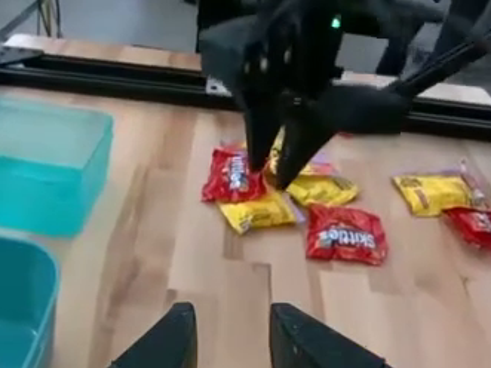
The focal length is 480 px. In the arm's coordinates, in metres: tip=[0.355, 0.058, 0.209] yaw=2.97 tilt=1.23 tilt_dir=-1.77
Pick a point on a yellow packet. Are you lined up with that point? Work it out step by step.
Yellow packet: pixel (267, 211)
Spot straight below the gripper: below the picture
Offset right in the picture ≈ 0.074 m
Offset up in the picture ≈ 0.304 m
Picture right, in the arm's axes = (cos(yaw), sin(yaw)) = (cos(2.97), sin(2.97)) = (-0.985, 0.171)
Picture up, in the arm's axes = (-sin(yaw), cos(yaw)) = (-0.171, -0.985)
Move = offset right × picture right + offset up × picture up = 0.074 × (-0.985, 0.171) + 0.304 × (-0.171, -0.985) = (-0.125, -0.287) m
Target = tip + move = (0.355, 0.058) + (-0.125, -0.287) = (0.230, -0.229) m
Length of the move = √((-0.125)² + (-0.287)²) = 0.313 m
Lined up (within 0.02 m)? 0.313 ≥ 0.02, so no
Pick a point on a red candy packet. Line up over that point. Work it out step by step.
Red candy packet: pixel (346, 233)
Spot straight below the gripper: below the picture
Offset right in the picture ≈ 0.148 m
Offset up in the picture ≈ 0.283 m
Picture right, in the arm's axes = (cos(yaw), sin(yaw)) = (cos(2.97), sin(2.97)) = (-0.985, 0.171)
Picture up, in the arm's axes = (-sin(yaw), cos(yaw)) = (-0.171, -0.985)
Move = offset right × picture right + offset up × picture up = 0.148 × (-0.985, 0.171) + 0.283 × (-0.171, -0.985) = (-0.194, -0.253) m
Target = tip + move = (0.355, 0.058) + (-0.194, -0.253) = (0.161, -0.195) m
Length of the move = √((-0.194)² + (-0.253)²) = 0.319 m
Lined up already (within 0.02 m)? 0.319 ≥ 0.02, so no
